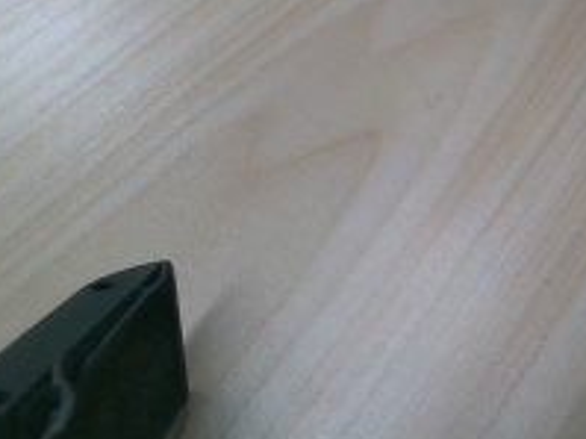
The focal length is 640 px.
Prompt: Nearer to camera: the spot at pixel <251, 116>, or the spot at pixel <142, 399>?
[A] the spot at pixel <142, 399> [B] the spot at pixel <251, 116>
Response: A

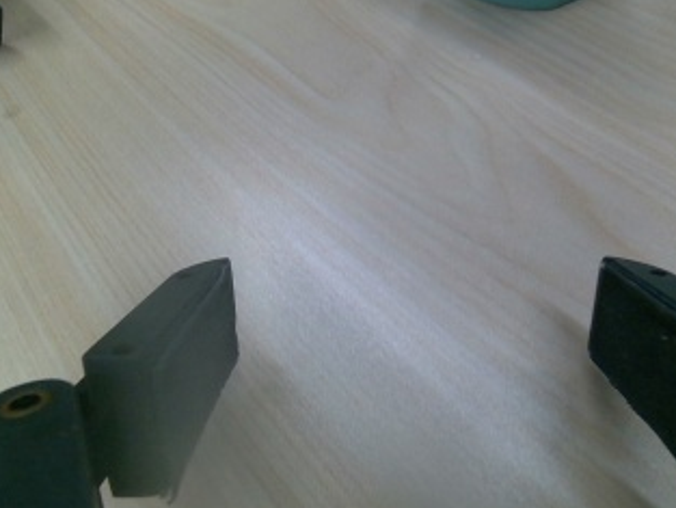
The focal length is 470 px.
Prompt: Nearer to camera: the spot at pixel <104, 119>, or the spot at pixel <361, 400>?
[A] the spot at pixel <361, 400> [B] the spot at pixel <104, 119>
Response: A

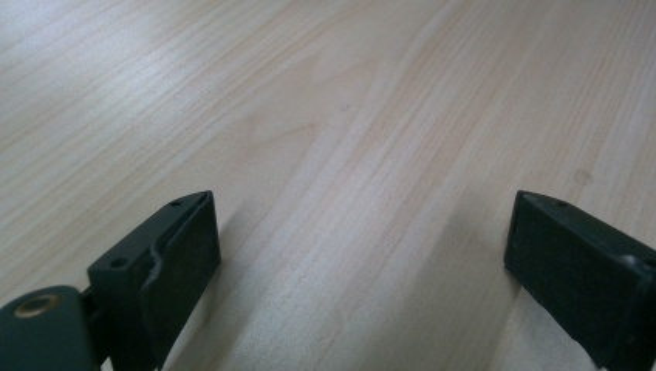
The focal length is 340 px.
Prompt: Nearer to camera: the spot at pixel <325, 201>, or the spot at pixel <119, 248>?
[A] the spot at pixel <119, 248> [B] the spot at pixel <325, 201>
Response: A

